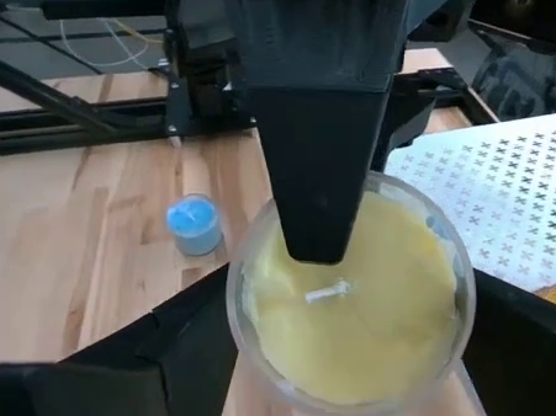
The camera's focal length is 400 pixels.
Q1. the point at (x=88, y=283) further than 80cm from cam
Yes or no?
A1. No.

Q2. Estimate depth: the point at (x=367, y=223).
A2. ~8.2cm.

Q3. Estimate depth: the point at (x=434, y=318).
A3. ~7.5cm.

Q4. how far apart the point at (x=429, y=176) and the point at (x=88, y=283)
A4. ~33.7cm.

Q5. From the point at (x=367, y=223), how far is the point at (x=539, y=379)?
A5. ~4.1cm.

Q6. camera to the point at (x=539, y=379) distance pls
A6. ~6.4cm.

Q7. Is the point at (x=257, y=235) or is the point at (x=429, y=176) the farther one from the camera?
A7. The point at (x=429, y=176).

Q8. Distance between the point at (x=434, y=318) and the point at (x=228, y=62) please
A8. ~49.0cm.

